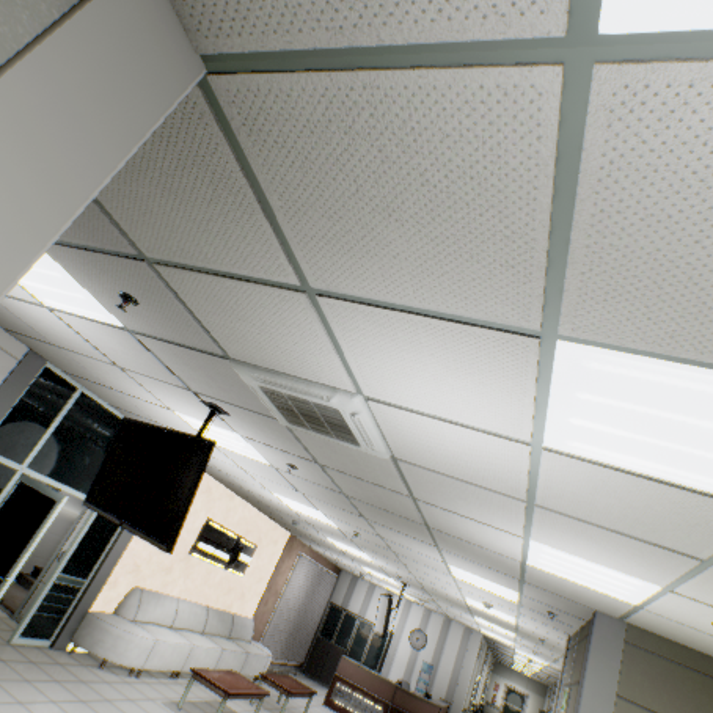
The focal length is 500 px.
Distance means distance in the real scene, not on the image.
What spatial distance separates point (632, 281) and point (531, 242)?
0.30 meters

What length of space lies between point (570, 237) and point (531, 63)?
493 mm

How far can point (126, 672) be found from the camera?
8136 mm

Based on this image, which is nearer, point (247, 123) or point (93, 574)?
point (247, 123)

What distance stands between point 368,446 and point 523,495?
1081 mm

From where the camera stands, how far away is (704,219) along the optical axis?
117 cm

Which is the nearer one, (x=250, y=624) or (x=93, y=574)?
(x=93, y=574)

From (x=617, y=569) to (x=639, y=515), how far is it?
135cm

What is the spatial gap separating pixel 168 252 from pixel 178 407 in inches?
137

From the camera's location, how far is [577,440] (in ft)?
7.79

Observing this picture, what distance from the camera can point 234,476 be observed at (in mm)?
8612

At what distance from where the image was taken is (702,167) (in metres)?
1.07

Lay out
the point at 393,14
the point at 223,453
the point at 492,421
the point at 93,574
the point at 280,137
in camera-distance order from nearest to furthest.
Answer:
1. the point at 393,14
2. the point at 280,137
3. the point at 492,421
4. the point at 223,453
5. the point at 93,574

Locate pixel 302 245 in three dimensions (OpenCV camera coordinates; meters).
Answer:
(-0.21, -0.43, 1.91)

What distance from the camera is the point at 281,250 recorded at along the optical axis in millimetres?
1995

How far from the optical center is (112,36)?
111 centimetres

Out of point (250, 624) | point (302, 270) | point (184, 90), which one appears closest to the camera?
point (184, 90)

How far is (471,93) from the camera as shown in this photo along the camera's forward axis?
1.13 m

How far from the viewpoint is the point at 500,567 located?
5756mm

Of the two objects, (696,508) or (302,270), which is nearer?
(302,270)

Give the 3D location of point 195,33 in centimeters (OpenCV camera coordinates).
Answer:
(-42, -85, 128)

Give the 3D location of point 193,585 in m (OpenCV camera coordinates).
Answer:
(-3.35, 4.67, 10.42)

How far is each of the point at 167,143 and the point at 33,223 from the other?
792 mm
